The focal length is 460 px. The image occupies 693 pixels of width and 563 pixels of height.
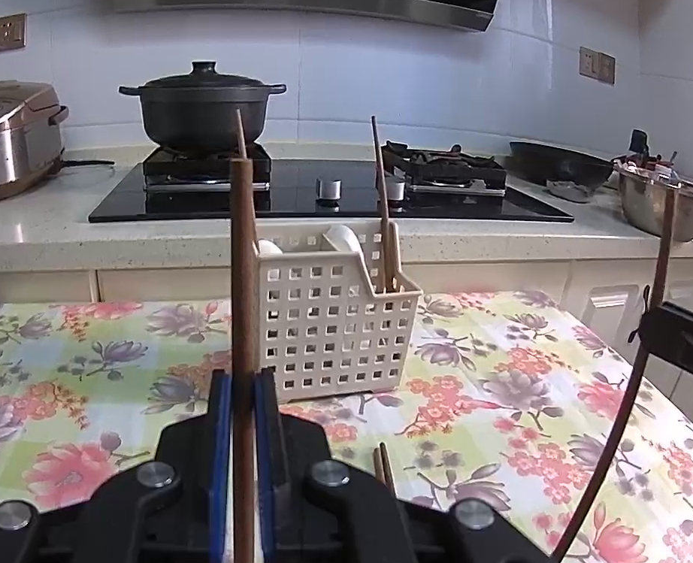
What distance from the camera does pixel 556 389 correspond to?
1.528ft

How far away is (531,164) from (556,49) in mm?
440

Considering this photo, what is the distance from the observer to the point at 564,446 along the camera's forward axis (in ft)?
1.25

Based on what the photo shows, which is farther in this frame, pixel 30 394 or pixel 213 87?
pixel 213 87

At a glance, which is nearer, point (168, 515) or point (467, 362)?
point (168, 515)

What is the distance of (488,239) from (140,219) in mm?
479

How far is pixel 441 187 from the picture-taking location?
83.4 cm

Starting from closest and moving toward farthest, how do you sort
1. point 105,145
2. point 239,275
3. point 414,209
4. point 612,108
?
point 239,275, point 414,209, point 105,145, point 612,108

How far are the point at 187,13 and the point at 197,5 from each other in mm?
70

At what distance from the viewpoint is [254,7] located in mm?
896

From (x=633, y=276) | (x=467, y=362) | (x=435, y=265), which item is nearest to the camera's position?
(x=467, y=362)

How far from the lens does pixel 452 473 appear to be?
349 millimetres

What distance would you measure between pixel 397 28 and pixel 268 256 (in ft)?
3.13

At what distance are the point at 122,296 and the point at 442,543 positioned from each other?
573mm

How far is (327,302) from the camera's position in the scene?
37.8 cm

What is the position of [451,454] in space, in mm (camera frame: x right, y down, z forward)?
(94, 144, 370)

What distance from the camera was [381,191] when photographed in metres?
0.45

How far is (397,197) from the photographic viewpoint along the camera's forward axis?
0.70 metres

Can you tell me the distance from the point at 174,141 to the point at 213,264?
290mm

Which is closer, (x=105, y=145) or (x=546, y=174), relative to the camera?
(x=105, y=145)

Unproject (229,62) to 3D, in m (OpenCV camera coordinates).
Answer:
(-0.255, -0.515, 0.979)

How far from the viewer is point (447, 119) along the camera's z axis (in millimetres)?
1177

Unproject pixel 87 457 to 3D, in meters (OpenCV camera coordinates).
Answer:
(-0.199, 0.144, 0.309)
